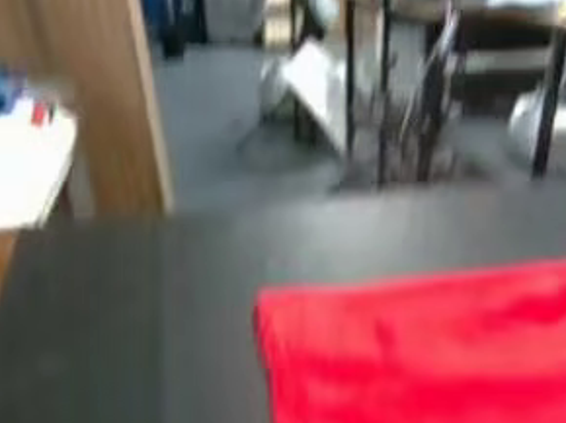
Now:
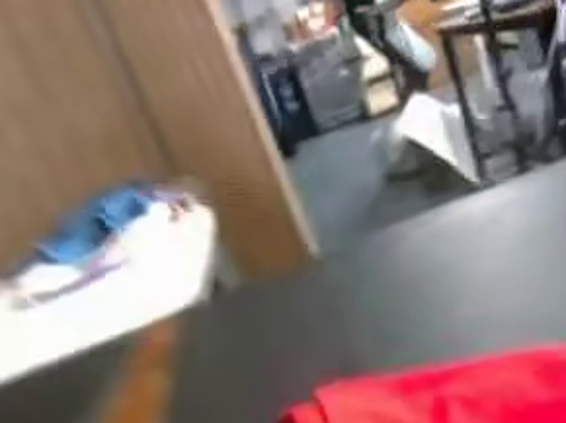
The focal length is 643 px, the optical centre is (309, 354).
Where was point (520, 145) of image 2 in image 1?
[385, 131]
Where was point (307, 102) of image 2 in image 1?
[203, 4]
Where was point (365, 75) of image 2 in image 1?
[268, 1]
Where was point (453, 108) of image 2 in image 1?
[340, 69]
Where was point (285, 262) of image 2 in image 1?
[137, 191]
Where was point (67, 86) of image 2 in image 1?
out of view
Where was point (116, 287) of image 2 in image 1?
out of view
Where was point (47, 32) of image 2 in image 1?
out of view
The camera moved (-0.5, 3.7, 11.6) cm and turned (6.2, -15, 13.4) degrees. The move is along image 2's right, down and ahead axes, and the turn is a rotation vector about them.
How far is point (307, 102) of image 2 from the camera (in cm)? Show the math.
In image 1: (203, 4)
Lens distortion: small
Without the rotation = (203, 4) rotated by (-6.2, 15, -13.4) degrees = (307, 108)
Parallax in y = 108 - 102 = 6 px, too small to triangulate
Depth ≈ 619.1 cm
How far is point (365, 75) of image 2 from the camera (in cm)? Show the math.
In image 1: (268, 1)
Lens distortion: small
Without the rotation = (268, 1) rotated by (-6.2, 15, -13.4) degrees = (365, 85)
Parallax in y = 85 - 75 = 10 px
Pixels from centre = 85 - 354 = -269 px
Depth = (focal length · move down - pixels from centre · move ahead) / parallax = (643 · 3.7 - (-269) · 11.6) / 10 = (2379.1 - (-3120.4)) / 10 = 5499.5 / 10 = 550.0 cm
